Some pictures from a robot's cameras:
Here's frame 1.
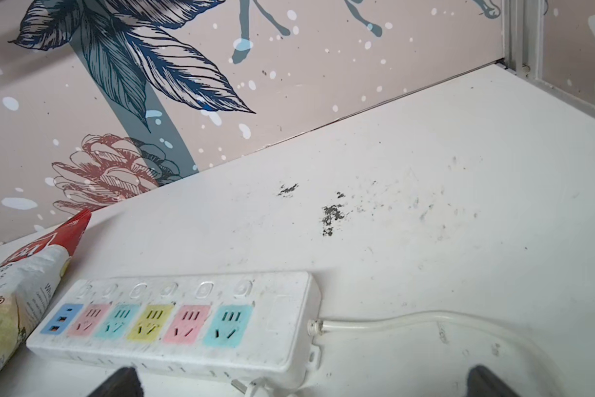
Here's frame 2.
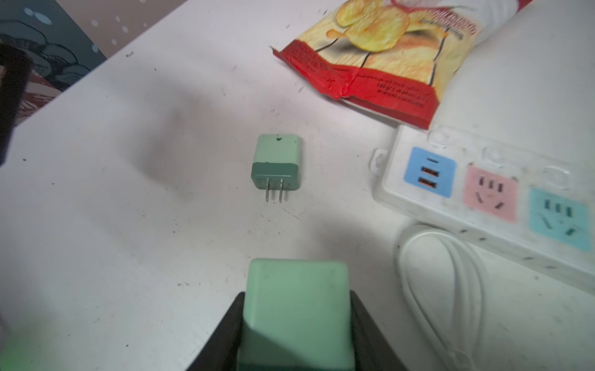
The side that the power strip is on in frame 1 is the left.
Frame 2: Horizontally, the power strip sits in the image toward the right.
